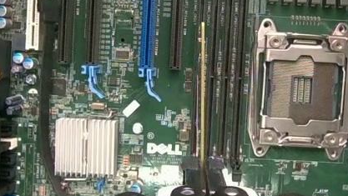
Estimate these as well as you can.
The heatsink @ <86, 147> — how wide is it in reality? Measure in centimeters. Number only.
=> 4.5
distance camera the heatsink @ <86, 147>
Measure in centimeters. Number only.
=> 24.2
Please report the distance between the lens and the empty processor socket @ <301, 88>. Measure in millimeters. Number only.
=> 244
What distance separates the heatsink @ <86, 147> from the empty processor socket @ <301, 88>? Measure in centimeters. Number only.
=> 16.6
